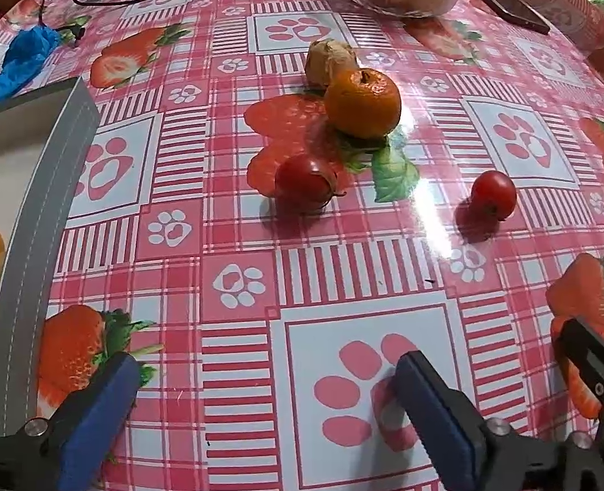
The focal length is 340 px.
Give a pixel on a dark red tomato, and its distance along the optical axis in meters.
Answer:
[305,182], 0.132 meters

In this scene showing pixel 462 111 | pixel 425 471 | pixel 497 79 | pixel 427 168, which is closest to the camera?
pixel 425 471

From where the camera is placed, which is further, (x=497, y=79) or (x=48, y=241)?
(x=497, y=79)

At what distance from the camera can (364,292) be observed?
129 mm

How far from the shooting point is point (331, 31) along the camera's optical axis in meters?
0.220

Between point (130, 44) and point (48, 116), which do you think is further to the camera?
point (130, 44)

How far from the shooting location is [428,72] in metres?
0.200

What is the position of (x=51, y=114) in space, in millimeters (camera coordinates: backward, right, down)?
(-160, -152, -85)

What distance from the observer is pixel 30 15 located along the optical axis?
0.294 metres

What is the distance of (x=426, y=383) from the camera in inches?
3.55

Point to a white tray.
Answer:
(45, 216)

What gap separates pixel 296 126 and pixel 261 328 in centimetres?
10.4

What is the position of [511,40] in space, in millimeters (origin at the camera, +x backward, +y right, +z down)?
(-247, 213, -202)

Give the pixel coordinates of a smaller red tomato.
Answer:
[494,195]

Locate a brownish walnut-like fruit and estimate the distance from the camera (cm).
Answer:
(329, 60), 16.7 cm

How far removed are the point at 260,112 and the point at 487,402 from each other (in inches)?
6.86

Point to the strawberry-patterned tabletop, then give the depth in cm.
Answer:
[329, 271], 13.3 cm

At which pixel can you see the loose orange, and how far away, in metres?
[363,102], 0.145 metres

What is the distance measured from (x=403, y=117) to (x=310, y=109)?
0.052 m

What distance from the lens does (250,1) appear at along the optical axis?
0.813 feet

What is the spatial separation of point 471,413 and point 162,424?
102mm

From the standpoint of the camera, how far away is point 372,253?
13.7 centimetres

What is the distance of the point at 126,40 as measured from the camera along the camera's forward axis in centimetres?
22.4
